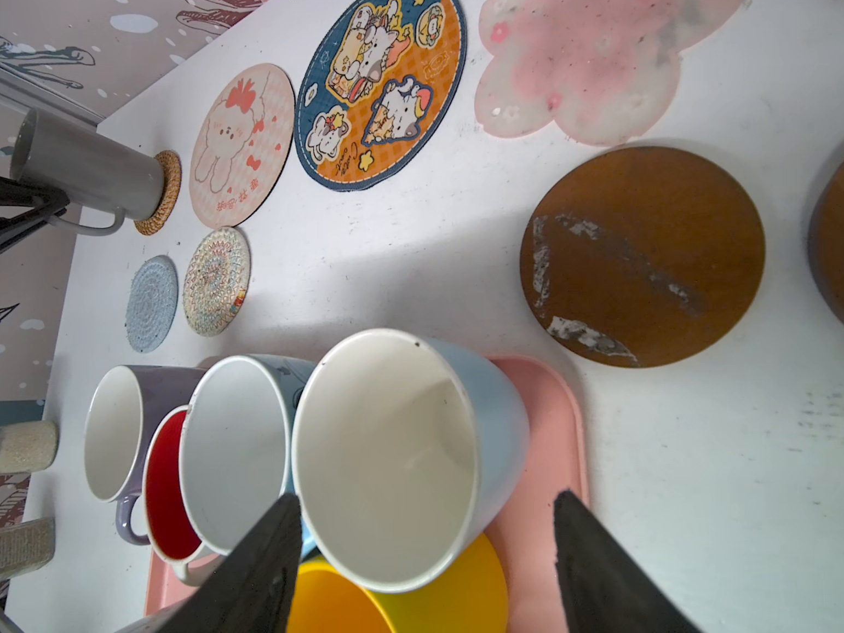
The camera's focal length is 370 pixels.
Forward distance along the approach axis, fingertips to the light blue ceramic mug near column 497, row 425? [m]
0.035 metres
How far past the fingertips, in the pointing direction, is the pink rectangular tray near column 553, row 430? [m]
0.088 metres
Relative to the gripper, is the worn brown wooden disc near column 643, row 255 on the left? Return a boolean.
False
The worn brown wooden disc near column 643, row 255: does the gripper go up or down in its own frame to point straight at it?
Up
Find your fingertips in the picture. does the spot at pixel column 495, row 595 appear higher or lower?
Lower
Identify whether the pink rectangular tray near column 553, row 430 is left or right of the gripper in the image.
Right
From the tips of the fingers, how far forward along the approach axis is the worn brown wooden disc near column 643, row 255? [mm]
116 millimetres
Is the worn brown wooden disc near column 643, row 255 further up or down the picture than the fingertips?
Up
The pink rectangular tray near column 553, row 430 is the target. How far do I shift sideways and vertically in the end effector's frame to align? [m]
0.068 metres right, then 0.060 metres down
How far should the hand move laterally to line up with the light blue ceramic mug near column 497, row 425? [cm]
2.4 centimetres right
